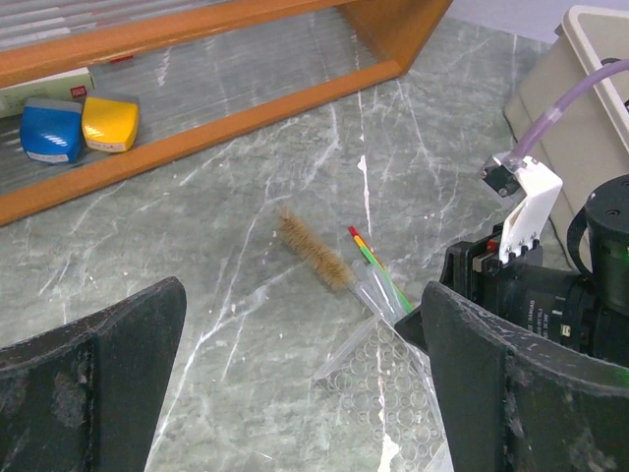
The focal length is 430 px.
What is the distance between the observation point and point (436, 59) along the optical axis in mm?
582

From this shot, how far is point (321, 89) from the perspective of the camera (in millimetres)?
474

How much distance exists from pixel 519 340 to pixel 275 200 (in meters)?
0.353

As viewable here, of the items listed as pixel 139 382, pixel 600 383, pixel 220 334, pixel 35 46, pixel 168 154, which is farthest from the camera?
pixel 168 154

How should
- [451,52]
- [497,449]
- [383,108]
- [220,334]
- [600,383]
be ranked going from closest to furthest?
1. [600,383]
2. [497,449]
3. [220,334]
4. [383,108]
5. [451,52]

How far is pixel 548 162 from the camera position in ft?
1.648

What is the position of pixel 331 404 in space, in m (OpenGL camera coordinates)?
(0.015, -0.146, -0.366)

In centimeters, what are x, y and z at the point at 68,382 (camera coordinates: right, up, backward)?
(-4.7, -2.8, -8.0)

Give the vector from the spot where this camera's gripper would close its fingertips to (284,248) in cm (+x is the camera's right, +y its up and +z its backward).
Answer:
(-2.4, 0.7, -26.2)

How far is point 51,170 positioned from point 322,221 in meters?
0.251

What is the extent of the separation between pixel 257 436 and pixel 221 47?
0.408 metres

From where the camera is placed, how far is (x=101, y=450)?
0.093 meters

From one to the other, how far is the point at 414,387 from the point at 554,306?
16.6 centimetres

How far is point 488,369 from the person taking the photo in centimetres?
8.9

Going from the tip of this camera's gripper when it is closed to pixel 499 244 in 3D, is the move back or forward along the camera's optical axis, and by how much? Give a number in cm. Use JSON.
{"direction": "forward", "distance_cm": 14.3}

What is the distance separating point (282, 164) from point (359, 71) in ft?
0.514

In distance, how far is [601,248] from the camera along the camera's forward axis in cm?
21.7

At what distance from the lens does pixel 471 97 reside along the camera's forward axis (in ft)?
1.869

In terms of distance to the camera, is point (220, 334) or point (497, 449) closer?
point (497, 449)

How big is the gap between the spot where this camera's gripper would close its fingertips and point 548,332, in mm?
205

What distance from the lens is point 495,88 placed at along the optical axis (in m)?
0.592

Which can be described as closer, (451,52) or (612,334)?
(612,334)

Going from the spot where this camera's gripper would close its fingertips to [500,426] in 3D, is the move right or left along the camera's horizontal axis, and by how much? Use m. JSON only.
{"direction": "right", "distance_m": 0.042}

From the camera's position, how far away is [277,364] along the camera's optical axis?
367 millimetres

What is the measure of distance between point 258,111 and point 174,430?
0.304m

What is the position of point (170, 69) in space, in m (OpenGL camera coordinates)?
(-0.154, 0.178, -0.454)

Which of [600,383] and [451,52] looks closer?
[600,383]
